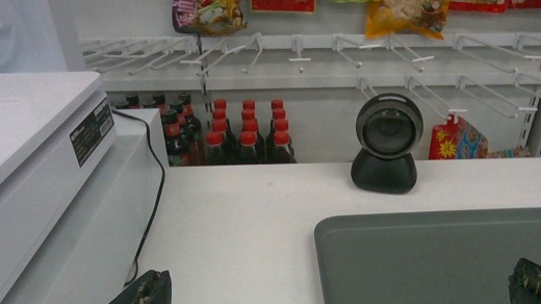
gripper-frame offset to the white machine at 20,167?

left by 0.198m, then down by 0.065m, then forward by 0.183m

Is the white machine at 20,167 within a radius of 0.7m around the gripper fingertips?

yes

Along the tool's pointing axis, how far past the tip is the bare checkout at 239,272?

approx. 0.277m

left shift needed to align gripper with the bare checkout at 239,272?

yes

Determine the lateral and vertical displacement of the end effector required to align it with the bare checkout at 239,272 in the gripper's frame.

left by 0.071m, then down by 0.247m

